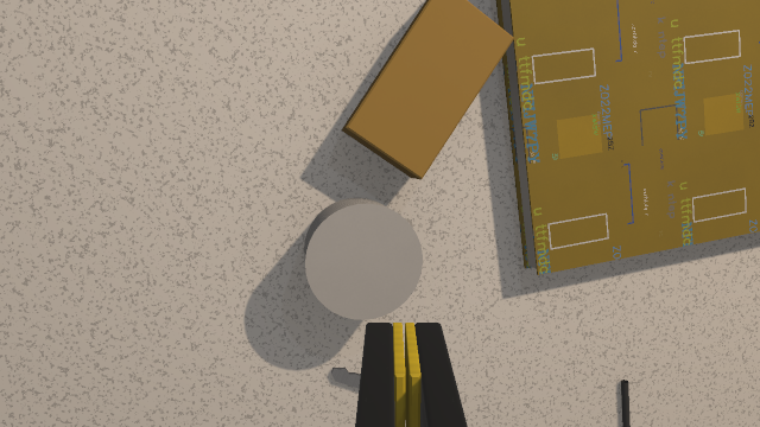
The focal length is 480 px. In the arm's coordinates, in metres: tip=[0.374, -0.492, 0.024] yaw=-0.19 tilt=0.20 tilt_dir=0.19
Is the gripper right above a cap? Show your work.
Cap: pixel (361, 259)
Where the gripper would land: (357, 273)
Offset right in the picture ≈ 0.002 m
Offset up in the picture ≈ 0.006 m
Picture right, in the arm's axes = (cos(yaw), sin(yaw)) = (cos(-0.19), sin(-0.19)) = (0.982, -0.189)
Picture up, in the arm's axes = (-sin(yaw), cos(yaw)) = (0.189, 0.982)
Move = offset right × picture right + offset up × picture up = 0.002 × (0.982, -0.189) + 0.006 × (0.189, 0.982) = (0.003, 0.006) m
Goal = tip + move = (0.374, -0.492) + (0.003, 0.006) = (0.377, -0.486) m
Length of the move = √(0.003² + 0.006²) = 0.007 m
Lined up (within 0.02 m)? 0.007 < 0.02, so yes
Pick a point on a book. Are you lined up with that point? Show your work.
Book: pixel (632, 125)
Where the gripper would land: (357, 273)
Offset right in the picture ≈ 0.134 m
Offset up in the picture ≈ 0.064 m
Picture right, in the arm's axes = (cos(yaw), sin(yaw)) = (cos(-0.19), sin(-0.19)) = (0.982, -0.189)
Picture up, in the arm's axes = (-sin(yaw), cos(yaw)) = (0.189, 0.982)
Move = offset right × picture right + offset up × picture up = 0.134 × (0.982, -0.189) + 0.064 × (0.189, 0.982) = (0.144, 0.038) m
Goal = tip + move = (0.374, -0.492) + (0.144, 0.038) = (0.518, -0.454) m
Length of the move = √(0.144² + 0.038²) = 0.149 m
Lined up (within 0.02 m)? 0.149 ≥ 0.02, so no
